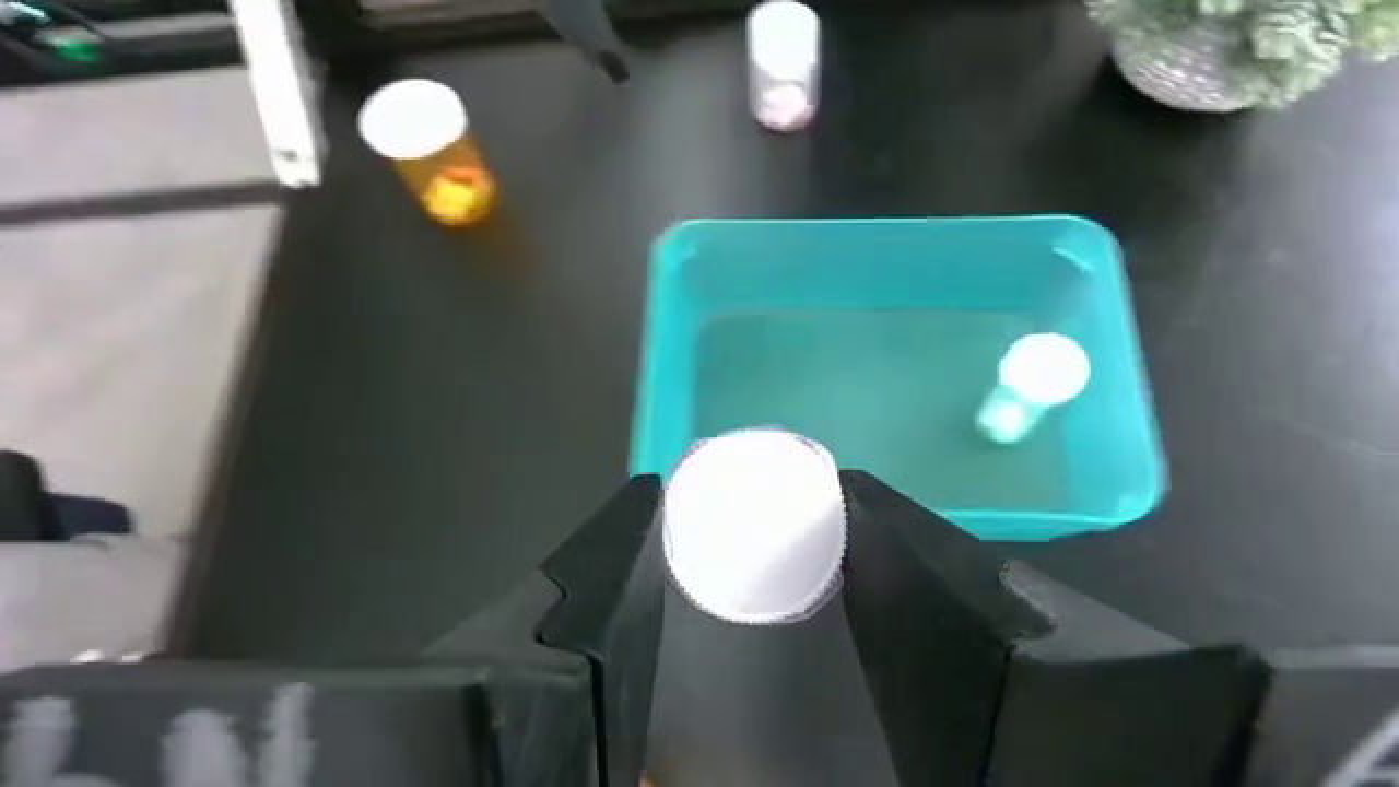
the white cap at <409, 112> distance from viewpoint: 34.7 cm
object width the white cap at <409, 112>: 5.0 cm
